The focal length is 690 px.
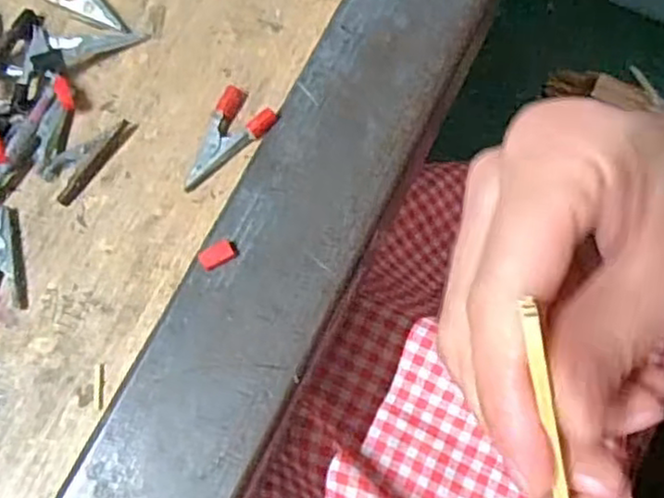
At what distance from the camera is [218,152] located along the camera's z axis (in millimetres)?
277

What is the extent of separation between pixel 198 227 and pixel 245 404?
72 millimetres

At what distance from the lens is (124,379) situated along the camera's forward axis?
0.255m

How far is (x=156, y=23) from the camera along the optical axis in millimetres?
302

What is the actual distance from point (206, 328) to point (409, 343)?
109 mm

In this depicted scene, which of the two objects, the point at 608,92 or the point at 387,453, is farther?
the point at 608,92

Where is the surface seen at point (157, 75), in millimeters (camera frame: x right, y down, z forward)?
(-75, -75, 294)

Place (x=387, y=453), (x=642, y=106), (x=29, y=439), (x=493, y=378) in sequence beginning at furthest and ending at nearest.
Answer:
(x=642, y=106)
(x=387, y=453)
(x=29, y=439)
(x=493, y=378)

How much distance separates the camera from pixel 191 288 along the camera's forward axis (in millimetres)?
263

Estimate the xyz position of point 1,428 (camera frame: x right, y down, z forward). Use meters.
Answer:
(-0.121, 0.066, 0.252)

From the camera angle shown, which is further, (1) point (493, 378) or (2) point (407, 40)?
(2) point (407, 40)

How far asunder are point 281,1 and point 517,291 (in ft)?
0.658

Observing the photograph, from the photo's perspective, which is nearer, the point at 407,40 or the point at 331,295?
the point at 331,295

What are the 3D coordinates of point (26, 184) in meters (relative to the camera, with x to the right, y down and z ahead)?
(-0.125, -0.026, 0.280)

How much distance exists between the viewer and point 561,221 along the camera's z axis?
157mm

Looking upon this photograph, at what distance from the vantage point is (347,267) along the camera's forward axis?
26.5 cm

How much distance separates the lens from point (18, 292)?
265 millimetres

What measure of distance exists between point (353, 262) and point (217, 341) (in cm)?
5.9

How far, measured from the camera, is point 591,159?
157 millimetres

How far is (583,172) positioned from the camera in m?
0.156

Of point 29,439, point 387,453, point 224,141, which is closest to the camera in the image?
point 29,439

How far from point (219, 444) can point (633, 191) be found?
0.162m

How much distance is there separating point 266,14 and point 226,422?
0.571 ft
